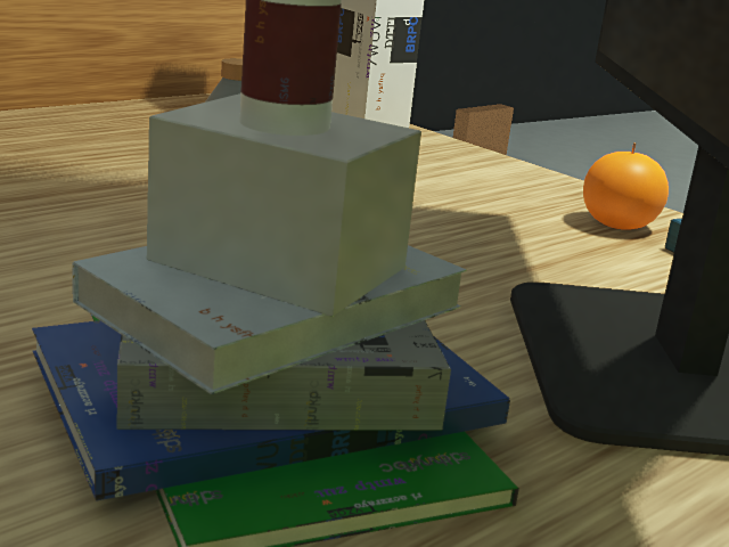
Please report the distance between the lens and the box seen at x=280, y=203. Give it in cm.
Close to 46.9 cm.

Which is more close to camera, point x=538, y=344 or point x=338, y=491?
Point x=338, y=491 is closer.

depth of point x=725, y=441
Give it in cm.
55.9 cm.

Say which is nearer to the lens: point x=381, y=65 or point x=155, y=327.
That would be point x=155, y=327.

Which is closest to the camera between point x=287, y=326 and point x=116, y=171?
Point x=287, y=326 is nearer.

If you stretched a string from point x=287, y=326 straight to point x=725, y=441, how long would it be in cm?
Close to 26.5 cm.

How far is the box seen at x=280, y=203 located from point x=116, y=171 in cm?
They're about 52.3 cm apart.

